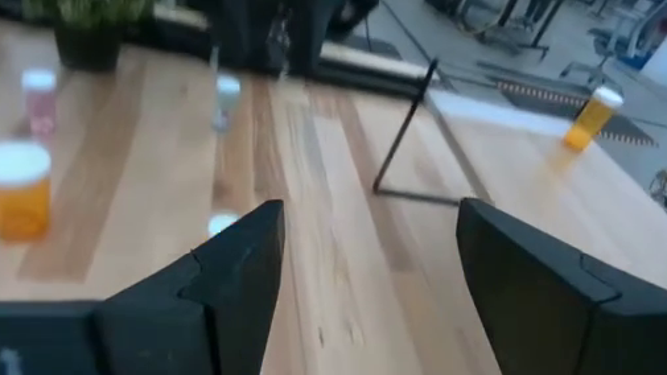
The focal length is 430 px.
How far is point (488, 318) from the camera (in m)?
0.088
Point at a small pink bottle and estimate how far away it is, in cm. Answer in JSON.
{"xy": [40, 77], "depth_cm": 39.6}
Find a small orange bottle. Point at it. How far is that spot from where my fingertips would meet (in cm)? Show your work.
Where the fingertips would meet: at (373, 216), depth ≈ 10.9 cm
Small orange bottle: at (606, 101), depth ≈ 40.0 cm
Forward = object depth - fingertip depth = 40.0 - 10.9 = 29.1 cm
Right of the fingertips ≈ 25.1 cm
Down from the fingertips ≈ -5.9 cm
Total distance = √(forward² + right² + down²) = √(29.1² + 25.1² + (-5.9)²) = 38.9 cm
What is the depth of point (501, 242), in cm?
8.1
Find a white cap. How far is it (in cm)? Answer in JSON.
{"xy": [13, 163], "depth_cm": 30.1}
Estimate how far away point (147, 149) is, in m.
0.453
